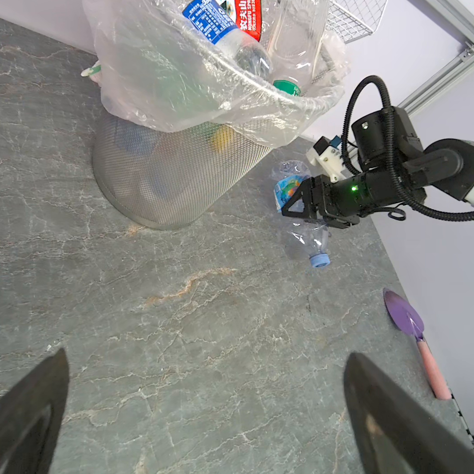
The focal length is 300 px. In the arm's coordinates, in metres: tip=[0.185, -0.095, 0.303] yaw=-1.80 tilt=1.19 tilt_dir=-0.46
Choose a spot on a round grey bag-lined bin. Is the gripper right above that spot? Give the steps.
Round grey bag-lined bin: pixel (162, 175)
Going straight down, the gripper lands at: (52, 426)
Gap right in the image ~ 0.046 m
Gap up in the image ~ 0.238 m
Image right, in the arm's axes = (cos(yaw), sin(yaw)) = (cos(-1.80), sin(-1.80)) = (-0.227, -0.974)
Image up, in the arm's axes = (-sin(yaw), cos(yaw)) = (0.974, -0.227)
Move = gap right * image right + gap up * image up = 0.046 * (-0.227, -0.974) + 0.238 * (0.974, -0.227) = (0.221, -0.099) m
Target = tip + move = (0.185, -0.095) + (0.221, -0.099) = (0.406, -0.194) m
Distance to move = sqrt(0.221**2 + (-0.099)**2) = 0.242 m
Lined up (within 0.02 m)? 0.242 >= 0.02, so no
